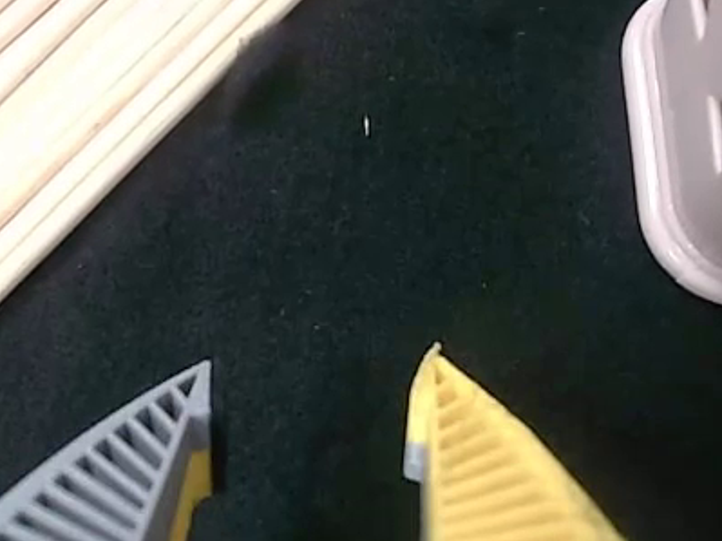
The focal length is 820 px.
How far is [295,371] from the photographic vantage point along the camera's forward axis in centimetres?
15.9

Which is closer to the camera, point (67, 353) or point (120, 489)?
point (120, 489)

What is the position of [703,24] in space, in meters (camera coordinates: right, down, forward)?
(0.057, -0.042, 0.147)

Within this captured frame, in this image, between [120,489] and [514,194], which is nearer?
[120,489]

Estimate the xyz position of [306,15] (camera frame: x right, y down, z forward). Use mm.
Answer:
(-12, -58, 185)

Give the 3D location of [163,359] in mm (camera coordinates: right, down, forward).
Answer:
(-39, 18, 159)

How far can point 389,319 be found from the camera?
163 millimetres

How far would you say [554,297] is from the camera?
0.166m

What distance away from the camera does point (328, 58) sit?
18.2 cm

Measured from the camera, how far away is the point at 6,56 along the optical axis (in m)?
0.178

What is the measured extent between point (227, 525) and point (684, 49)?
12.0 centimetres

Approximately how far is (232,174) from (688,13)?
90 mm

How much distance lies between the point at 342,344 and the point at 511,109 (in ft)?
0.204

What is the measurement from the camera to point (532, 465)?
11.3 cm

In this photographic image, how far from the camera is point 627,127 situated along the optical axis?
7.00 inches

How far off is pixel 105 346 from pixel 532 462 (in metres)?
0.087

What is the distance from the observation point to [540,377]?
6.33 inches

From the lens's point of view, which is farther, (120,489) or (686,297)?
(686,297)

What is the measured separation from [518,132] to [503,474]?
0.086m

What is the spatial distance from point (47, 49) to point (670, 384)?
0.481ft

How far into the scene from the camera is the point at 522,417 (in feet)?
0.520
